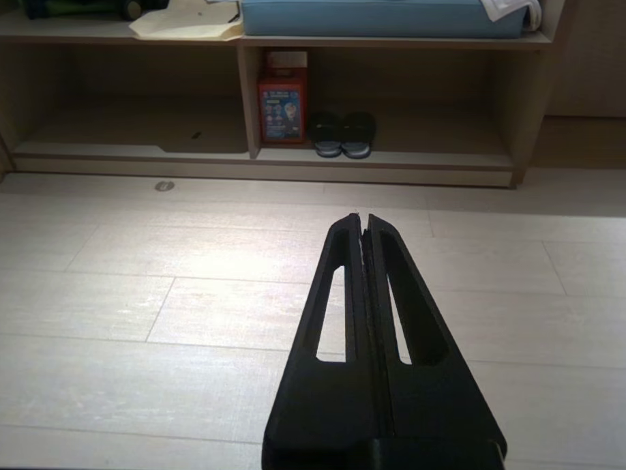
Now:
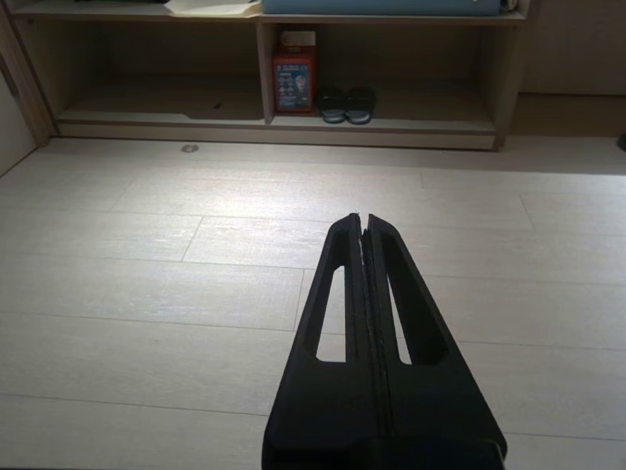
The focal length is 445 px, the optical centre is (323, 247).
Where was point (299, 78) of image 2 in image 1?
[288, 106]
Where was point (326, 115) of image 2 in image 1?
[319, 148]
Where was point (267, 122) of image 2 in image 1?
[252, 156]
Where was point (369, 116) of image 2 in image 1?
[369, 149]
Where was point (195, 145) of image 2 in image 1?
[170, 182]
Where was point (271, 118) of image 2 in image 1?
[256, 151]
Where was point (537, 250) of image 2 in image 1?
[571, 322]
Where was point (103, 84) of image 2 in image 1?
[69, 109]
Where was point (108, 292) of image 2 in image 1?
[54, 385]
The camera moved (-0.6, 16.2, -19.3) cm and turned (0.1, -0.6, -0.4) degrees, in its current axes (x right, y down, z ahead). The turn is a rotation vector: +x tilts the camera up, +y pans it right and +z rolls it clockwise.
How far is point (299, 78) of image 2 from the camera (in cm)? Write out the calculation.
Same point in image 1: (288, 106)
Lens distortion: small
Corrected for the turn = (288, 106) rotated by (-0.1, 0.6, 0.4) degrees = (294, 107)
Parallax in y = 107 − 78 = 29 px
Pixels from centre = 107 − 247 = -140 px
Depth = (focal length × move down − pixels from centre × move ahead) / parallax = (445 × 16.2 − (-140) × (-19.3)) / 29 = (7209 − 2702) / 29 = 4507 / 29 = 155.4 cm
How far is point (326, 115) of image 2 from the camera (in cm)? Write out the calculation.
Same point in image 1: (319, 148)
Lens distortion: small
Corrected for the turn = (319, 148) rotated by (-0.1, 0.6, 0.4) degrees = (324, 149)
Parallax in y = 149 − 115 = 34 px
Pixels from centre = 149 − 247 = -98 px
Depth = (focal length × move down − pixels from centre × move ahead) / parallax = (445 × 16.2 − (-98) × (-19.3)) / 34 = (7209 − 1891.4) / 34 = 5317.6 / 34 = 156.4 cm
